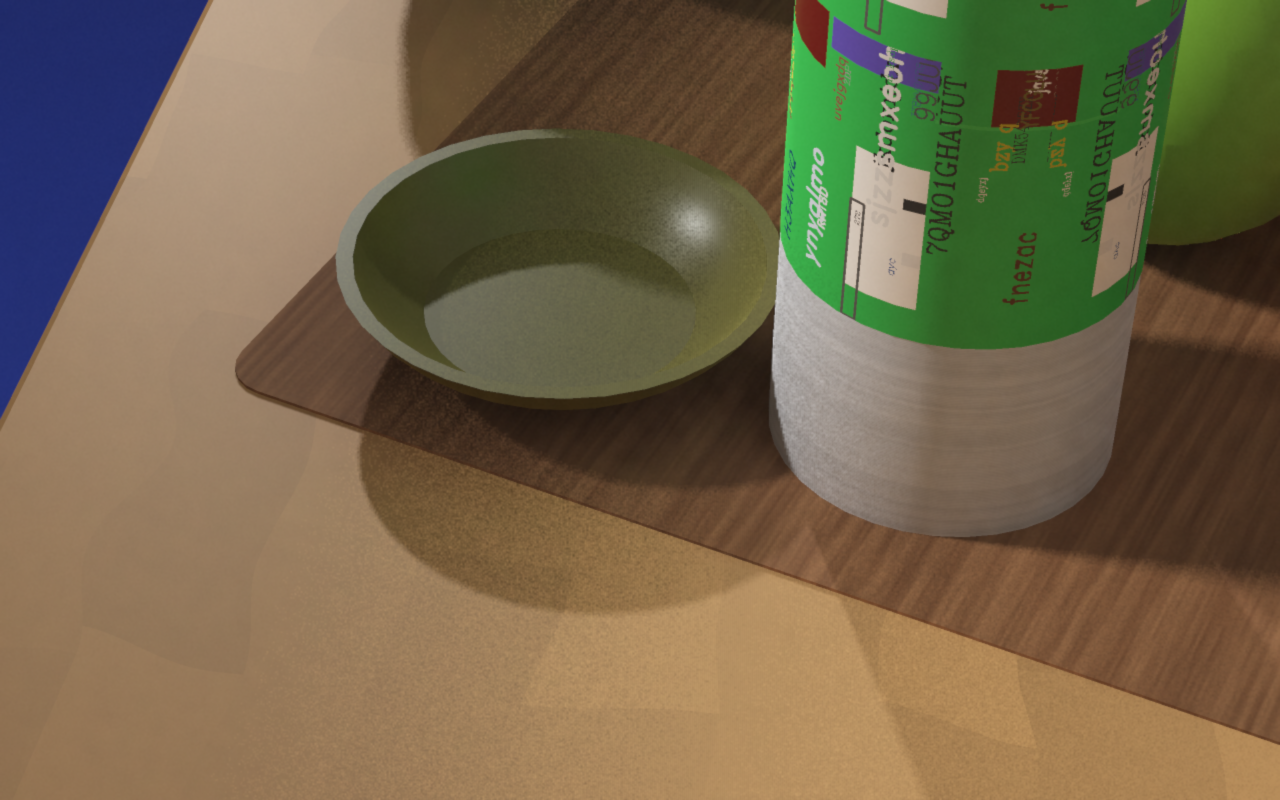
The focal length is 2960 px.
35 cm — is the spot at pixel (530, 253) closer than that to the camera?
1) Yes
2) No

2

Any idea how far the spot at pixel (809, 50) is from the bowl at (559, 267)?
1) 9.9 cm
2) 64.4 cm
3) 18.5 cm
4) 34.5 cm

1

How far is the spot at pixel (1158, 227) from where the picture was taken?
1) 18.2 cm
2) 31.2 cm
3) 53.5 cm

3

